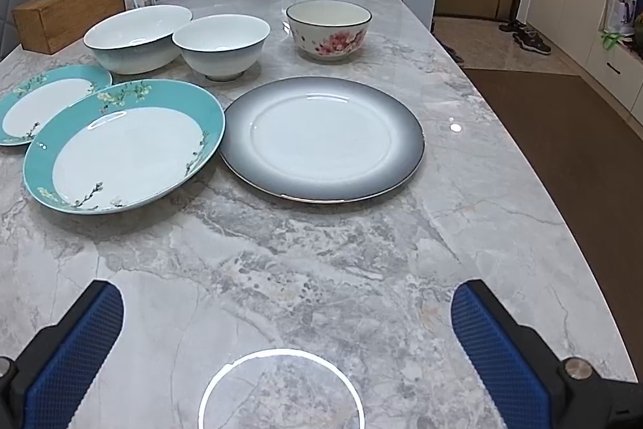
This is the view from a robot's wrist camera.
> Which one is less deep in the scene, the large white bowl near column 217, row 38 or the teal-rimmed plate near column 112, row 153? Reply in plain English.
Of the large white bowl near column 217, row 38 and the teal-rimmed plate near column 112, row 153, nearest the camera position is the teal-rimmed plate.
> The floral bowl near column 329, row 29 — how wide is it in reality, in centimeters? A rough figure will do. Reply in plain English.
The floral bowl near column 329, row 29 has a width of 10 cm.
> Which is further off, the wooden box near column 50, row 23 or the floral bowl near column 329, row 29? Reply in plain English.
Of the wooden box near column 50, row 23 and the floral bowl near column 329, row 29, the one sitting further away is the wooden box.
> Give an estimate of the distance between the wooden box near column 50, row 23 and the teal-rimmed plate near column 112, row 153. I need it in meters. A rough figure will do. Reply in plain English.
The wooden box near column 50, row 23 and the teal-rimmed plate near column 112, row 153 are 0.39 m apart.
